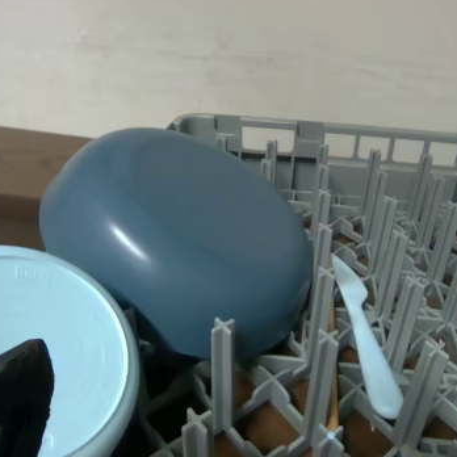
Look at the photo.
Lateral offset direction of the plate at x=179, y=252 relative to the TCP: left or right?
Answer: left
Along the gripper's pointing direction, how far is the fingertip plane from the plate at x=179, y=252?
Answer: approximately 14.0 cm
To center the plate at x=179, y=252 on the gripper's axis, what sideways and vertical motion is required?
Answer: 5.4 cm left and 4.7 cm down
